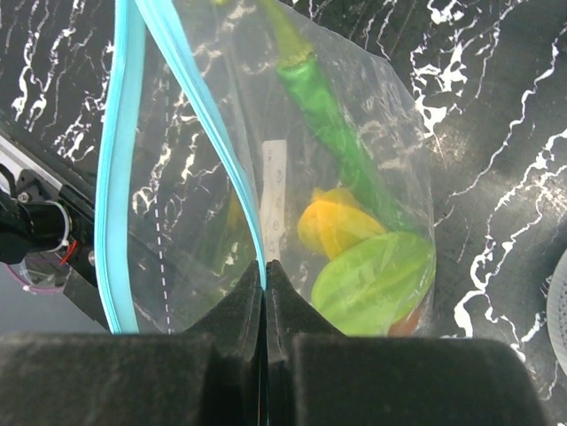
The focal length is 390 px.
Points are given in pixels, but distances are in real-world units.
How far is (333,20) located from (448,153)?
0.531ft

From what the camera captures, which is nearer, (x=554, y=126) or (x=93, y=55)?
(x=554, y=126)

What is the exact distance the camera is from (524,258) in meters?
0.311

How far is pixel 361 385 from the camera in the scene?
3.1cm

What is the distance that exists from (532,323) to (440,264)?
0.081 m

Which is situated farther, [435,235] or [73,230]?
[73,230]

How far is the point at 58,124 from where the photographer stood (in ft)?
1.617

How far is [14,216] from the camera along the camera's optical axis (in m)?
0.397

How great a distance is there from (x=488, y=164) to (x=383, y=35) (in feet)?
0.473

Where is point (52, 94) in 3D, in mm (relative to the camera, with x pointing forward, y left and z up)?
(495, 306, 157)

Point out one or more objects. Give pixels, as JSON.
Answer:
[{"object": "light blue zipper", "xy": [194, 98]}]

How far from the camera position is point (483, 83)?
0.318 m

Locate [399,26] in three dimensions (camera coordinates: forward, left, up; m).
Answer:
(0.340, -0.101, 0.163)

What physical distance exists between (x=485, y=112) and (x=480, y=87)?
21 mm

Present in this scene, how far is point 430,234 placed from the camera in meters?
0.334

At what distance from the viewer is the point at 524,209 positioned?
31.1 centimetres

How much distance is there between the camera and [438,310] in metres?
0.335

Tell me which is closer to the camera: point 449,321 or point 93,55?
point 449,321
